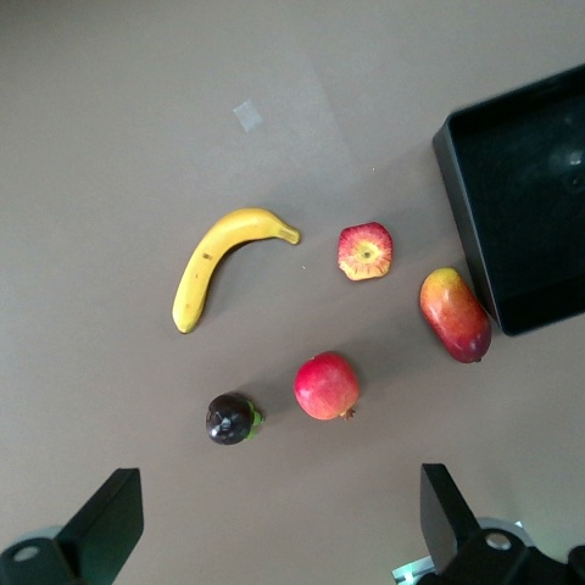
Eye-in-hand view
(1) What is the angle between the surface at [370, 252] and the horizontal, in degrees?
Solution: 5
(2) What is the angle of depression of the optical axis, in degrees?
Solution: 79
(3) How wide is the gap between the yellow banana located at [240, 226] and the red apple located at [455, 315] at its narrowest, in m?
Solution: 0.155
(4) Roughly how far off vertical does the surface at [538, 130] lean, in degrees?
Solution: 90
